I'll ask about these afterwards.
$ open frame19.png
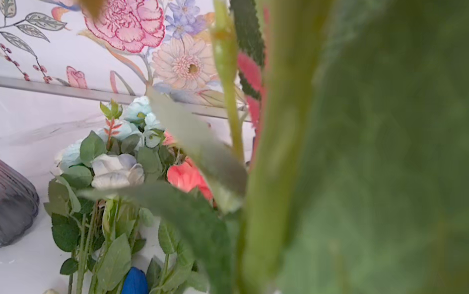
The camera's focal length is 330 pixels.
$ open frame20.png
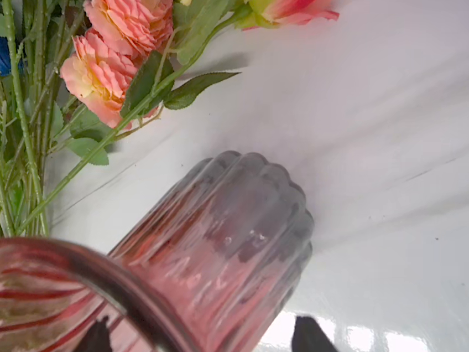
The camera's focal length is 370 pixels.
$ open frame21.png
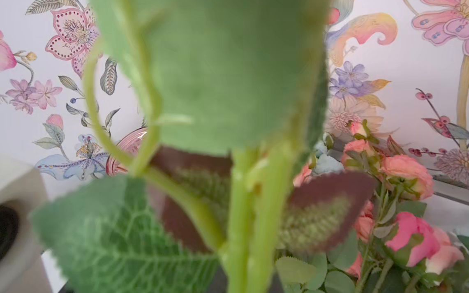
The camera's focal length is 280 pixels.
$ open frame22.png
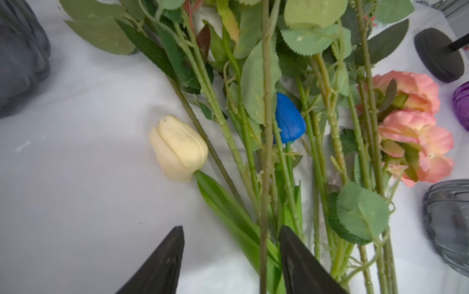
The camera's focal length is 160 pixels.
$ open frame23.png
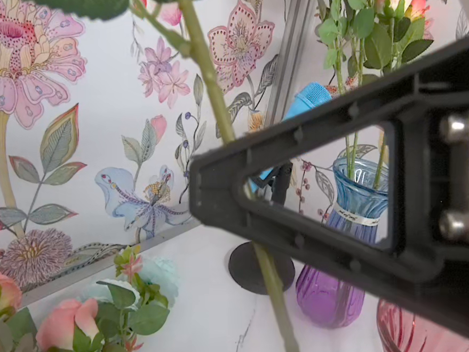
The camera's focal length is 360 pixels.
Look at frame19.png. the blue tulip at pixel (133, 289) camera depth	400mm.
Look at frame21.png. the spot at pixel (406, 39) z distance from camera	341mm.
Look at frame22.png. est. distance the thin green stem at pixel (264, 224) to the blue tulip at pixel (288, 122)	75mm.
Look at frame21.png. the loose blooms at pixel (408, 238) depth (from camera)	344mm.
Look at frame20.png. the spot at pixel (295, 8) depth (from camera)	226mm.
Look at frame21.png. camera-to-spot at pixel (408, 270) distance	368mm.
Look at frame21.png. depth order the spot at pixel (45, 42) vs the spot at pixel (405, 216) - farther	The spot at pixel (45, 42).
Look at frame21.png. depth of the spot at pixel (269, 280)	75mm.
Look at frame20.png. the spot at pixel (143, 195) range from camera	315mm.
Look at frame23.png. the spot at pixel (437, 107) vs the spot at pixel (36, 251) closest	The spot at pixel (437, 107).
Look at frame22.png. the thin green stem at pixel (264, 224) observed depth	94mm.
